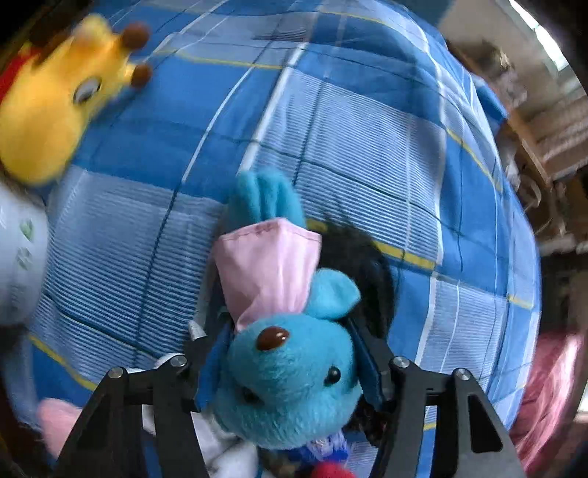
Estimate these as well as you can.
Q1. checking depth order, pixel (183, 359) or pixel (364, 217) nearer the camera?
A1. pixel (183, 359)

Q2. checking depth order, pixel (146, 383) or pixel (151, 202) nearer the camera?
A2. pixel (146, 383)

Q3. checking depth order, pixel (358, 185) or the blue plush toy seen at (290, 382) nearer the camera?
A3. the blue plush toy seen at (290, 382)

Q4. checking depth order, pixel (332, 348) or pixel (404, 386) nearer the camera?
A4. pixel (404, 386)

Q5. Straight-line distance, the blue plush toy seen at (290, 382) to pixel (404, 386) in centimetres?
A5. 4.0 centimeters

